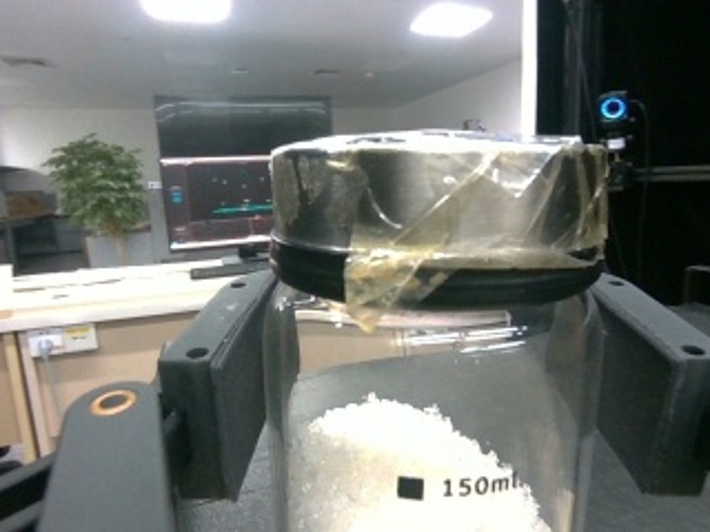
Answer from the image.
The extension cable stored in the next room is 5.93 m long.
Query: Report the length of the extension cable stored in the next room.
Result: The extension cable is 5.93 m long.
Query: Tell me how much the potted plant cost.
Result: I can't tell the plant's price from the photo.
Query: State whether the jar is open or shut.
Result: Shut
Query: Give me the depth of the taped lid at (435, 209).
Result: The depth is 0.07m.
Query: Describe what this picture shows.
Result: A robotic gripper holds a clear jar of white granules with a taped metallic lid, in a room with a monitor, a green plant and desks behind it.
